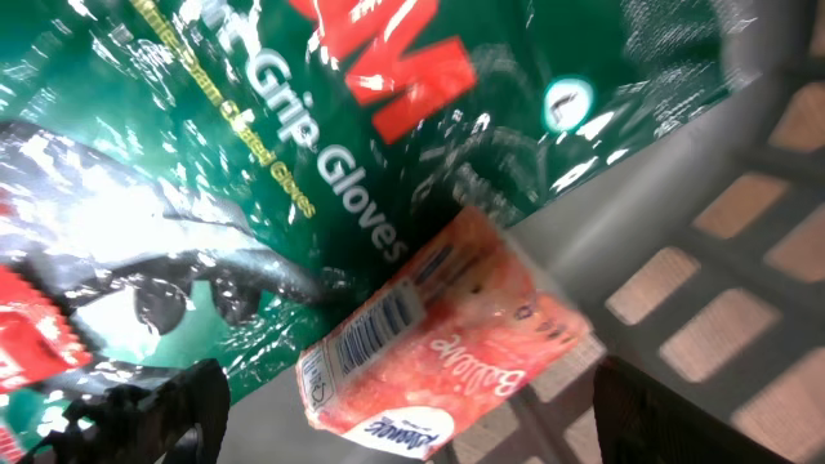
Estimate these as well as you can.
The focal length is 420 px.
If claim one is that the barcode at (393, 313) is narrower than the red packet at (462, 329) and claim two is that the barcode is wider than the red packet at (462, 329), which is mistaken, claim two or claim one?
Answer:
claim two
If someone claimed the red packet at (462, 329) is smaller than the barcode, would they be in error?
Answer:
yes
